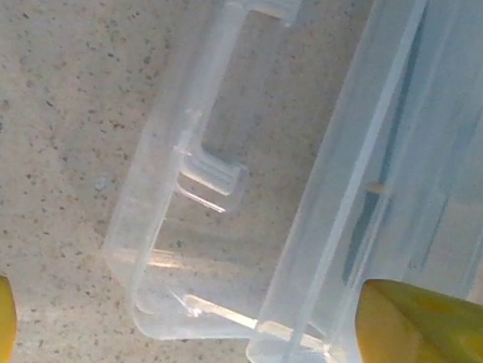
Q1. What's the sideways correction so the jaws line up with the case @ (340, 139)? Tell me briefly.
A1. 58mm to the right or so.

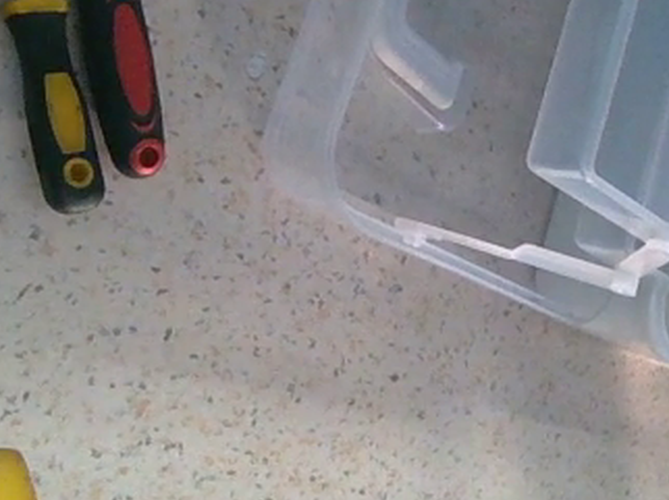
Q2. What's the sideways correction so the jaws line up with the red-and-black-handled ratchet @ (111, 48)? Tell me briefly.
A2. 86mm to the left or so.

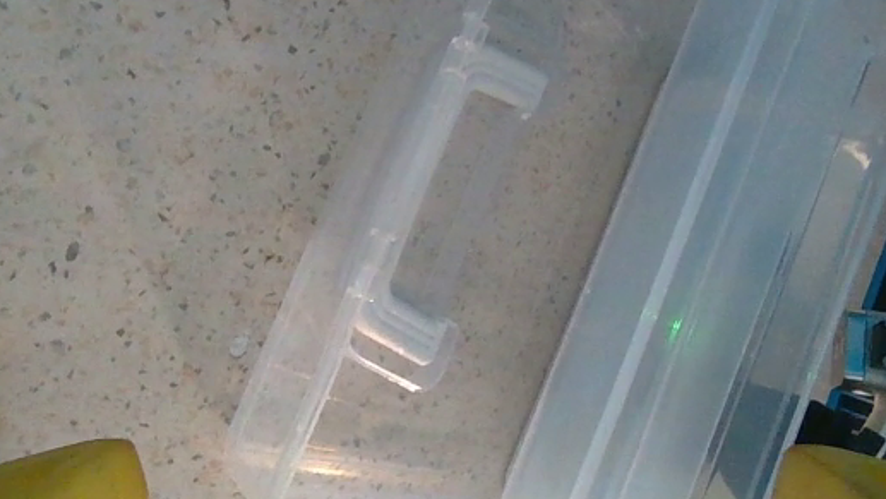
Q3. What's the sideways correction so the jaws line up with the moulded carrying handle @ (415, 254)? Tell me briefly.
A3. 17mm to the left or so.

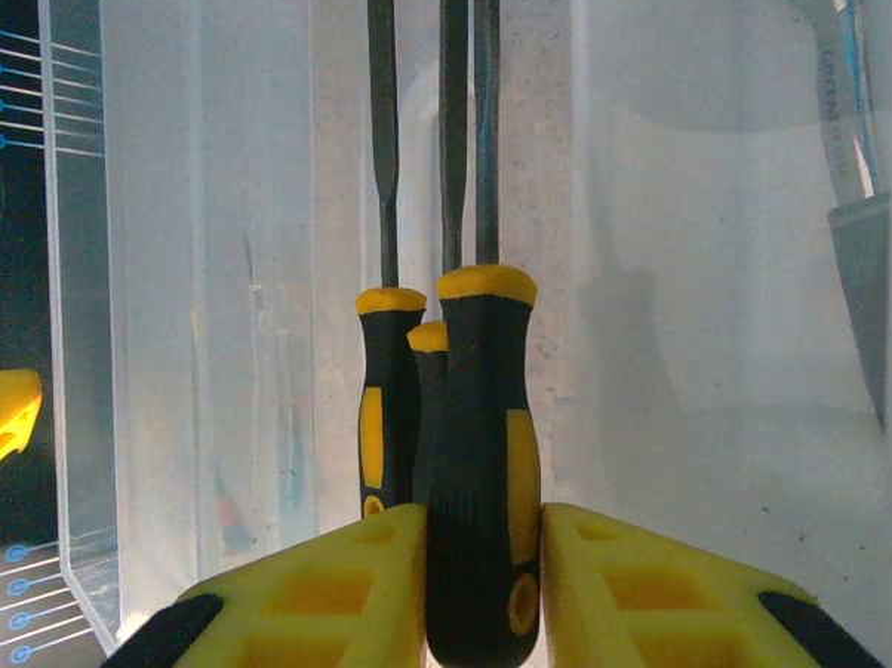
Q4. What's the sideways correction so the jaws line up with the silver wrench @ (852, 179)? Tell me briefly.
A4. 88mm to the right or so.

